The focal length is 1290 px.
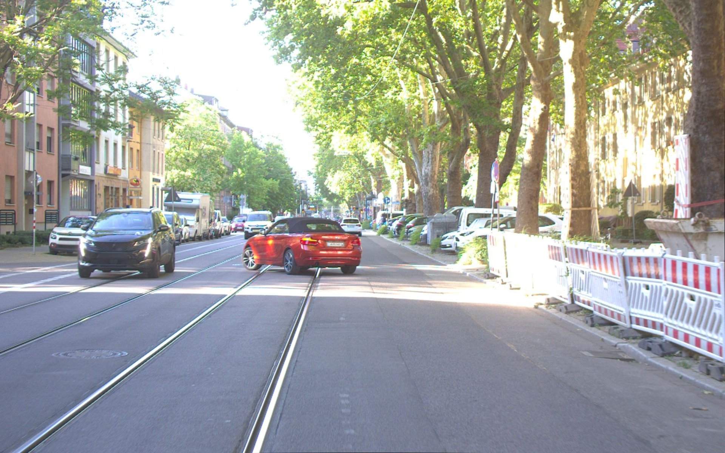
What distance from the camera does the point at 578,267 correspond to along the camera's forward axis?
20.5 metres

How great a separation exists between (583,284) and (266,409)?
439 inches

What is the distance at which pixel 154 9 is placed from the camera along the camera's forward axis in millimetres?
54695

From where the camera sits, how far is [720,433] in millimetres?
9574

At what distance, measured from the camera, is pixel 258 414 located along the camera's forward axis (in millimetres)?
9798

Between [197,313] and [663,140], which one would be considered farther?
[663,140]

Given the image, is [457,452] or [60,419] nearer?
[457,452]

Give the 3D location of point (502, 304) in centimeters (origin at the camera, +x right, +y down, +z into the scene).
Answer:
(250, 145, 2271)

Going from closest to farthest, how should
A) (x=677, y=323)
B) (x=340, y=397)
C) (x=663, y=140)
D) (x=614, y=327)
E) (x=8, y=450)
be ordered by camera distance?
1. (x=8, y=450)
2. (x=340, y=397)
3. (x=677, y=323)
4. (x=614, y=327)
5. (x=663, y=140)

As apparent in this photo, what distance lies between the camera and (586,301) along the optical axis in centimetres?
2028

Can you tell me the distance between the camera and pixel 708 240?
51.6ft

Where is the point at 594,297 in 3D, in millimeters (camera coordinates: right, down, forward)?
(3558, 1135, 19653)

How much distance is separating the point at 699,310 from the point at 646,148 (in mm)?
65197

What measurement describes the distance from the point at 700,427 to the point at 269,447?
11.5 feet

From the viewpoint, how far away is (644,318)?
1626 cm

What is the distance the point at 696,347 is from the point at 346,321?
19.8 ft

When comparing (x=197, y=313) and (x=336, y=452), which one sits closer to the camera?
(x=336, y=452)

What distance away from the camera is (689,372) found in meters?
13.3

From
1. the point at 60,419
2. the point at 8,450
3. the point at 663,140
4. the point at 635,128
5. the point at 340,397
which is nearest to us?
the point at 8,450

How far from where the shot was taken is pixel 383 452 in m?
8.27

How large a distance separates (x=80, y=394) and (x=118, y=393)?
12.6 inches

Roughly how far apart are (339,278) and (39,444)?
2180 cm

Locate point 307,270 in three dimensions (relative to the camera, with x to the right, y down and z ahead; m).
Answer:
(-1.28, 1.17, 31.59)
